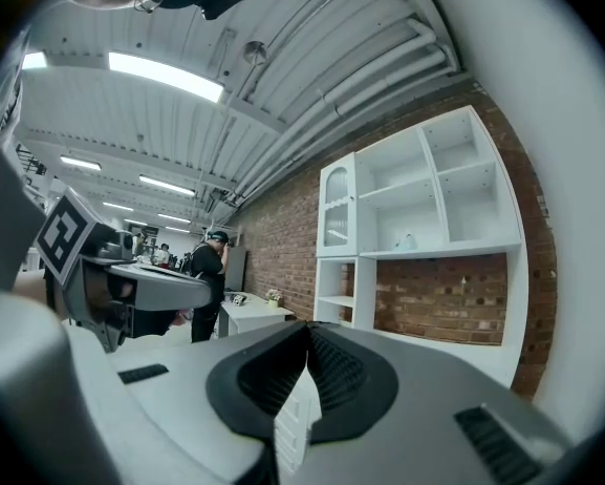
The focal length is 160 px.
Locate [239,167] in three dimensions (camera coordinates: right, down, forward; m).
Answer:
(-1.129, -1.342, 2.590)

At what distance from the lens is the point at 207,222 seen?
167.81 inches

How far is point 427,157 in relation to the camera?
55.0 centimetres

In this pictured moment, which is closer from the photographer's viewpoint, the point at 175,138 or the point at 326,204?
the point at 326,204

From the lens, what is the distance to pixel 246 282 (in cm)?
260.7

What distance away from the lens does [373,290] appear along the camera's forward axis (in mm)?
853

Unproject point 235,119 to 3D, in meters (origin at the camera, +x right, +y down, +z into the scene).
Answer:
(-0.835, -1.522, 1.593)

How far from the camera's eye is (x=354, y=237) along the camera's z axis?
786 millimetres

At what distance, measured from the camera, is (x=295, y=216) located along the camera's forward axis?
71.14 inches

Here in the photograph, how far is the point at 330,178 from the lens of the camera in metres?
1.014

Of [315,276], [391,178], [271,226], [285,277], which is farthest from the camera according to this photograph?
[271,226]

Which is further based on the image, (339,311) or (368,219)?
(339,311)

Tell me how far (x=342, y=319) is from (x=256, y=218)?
7.339ft

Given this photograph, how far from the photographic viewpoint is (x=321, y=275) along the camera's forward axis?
3.147 feet

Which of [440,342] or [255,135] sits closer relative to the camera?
[440,342]

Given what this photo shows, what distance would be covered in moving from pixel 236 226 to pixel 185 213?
175.7cm

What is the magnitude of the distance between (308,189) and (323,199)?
0.746m

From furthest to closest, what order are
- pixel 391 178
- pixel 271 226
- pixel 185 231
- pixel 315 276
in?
pixel 185 231 > pixel 271 226 > pixel 315 276 > pixel 391 178

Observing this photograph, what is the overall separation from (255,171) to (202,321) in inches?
77.35

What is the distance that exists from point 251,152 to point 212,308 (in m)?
2.200

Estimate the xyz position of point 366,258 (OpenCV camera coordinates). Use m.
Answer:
(0.347, 0.088, 0.820)

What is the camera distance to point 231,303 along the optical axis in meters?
1.546

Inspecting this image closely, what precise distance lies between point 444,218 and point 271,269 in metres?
1.872
